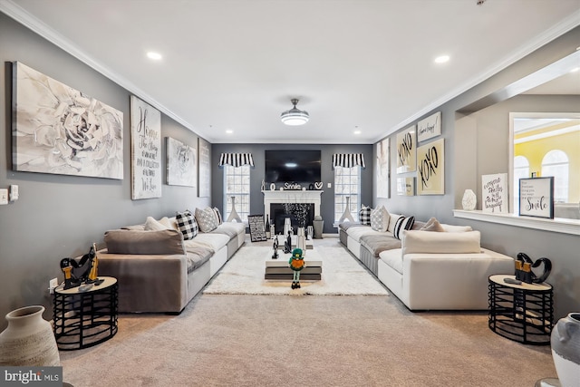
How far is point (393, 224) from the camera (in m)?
5.230
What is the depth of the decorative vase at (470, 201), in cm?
362.3
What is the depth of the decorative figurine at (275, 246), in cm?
407.4
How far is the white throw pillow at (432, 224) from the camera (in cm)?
335.2
